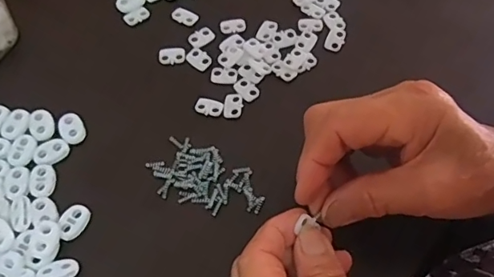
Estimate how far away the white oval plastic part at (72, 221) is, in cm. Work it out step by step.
Edge pixels: (73, 205), (73, 240)
True size ≈ 2.2 cm
Apparent size = 240 - 205 = 35 px
Focal length ≈ 490 px
Depth = focal length * true size / apparent size = 490 * 2.2 / 35 = 30.8 cm
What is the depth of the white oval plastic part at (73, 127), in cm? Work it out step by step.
Edge pixels: (72, 113), (72, 145)
True size ≈ 2.2 cm
Apparent size = 145 - 113 = 32 px
Depth = focal length * true size / apparent size = 490 * 2.2 / 32 = 33.7 cm
